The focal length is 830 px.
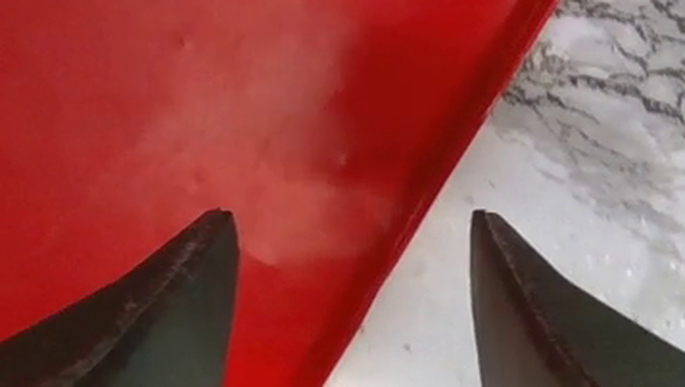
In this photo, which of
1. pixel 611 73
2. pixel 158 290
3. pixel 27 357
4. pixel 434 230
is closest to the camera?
pixel 27 357

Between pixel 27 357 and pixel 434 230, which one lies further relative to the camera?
pixel 434 230

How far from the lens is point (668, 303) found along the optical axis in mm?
193

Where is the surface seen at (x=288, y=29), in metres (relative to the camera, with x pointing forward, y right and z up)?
(0.186, -0.012, 0.037)

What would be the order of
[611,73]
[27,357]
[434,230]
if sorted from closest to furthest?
[27,357], [611,73], [434,230]

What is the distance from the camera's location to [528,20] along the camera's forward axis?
0.174 m

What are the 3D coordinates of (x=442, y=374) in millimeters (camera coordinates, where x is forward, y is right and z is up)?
(213, 26, -45)

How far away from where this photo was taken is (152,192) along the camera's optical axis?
209mm

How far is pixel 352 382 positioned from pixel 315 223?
0.046m

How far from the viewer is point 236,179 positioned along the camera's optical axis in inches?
7.98

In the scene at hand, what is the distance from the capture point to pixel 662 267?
19.0 cm

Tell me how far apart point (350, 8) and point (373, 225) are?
0.052 m

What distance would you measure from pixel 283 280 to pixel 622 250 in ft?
0.270

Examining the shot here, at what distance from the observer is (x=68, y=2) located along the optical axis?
0.195 metres

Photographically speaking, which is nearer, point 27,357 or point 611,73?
point 27,357

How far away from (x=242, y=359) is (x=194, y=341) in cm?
10.9

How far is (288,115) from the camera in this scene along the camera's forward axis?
0.635ft

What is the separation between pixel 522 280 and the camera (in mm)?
107

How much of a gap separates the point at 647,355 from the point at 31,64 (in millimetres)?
167

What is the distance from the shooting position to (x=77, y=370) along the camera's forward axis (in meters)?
0.081

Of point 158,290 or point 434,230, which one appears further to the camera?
point 434,230

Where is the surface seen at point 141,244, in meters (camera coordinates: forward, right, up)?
(0.215, -0.051, -0.012)
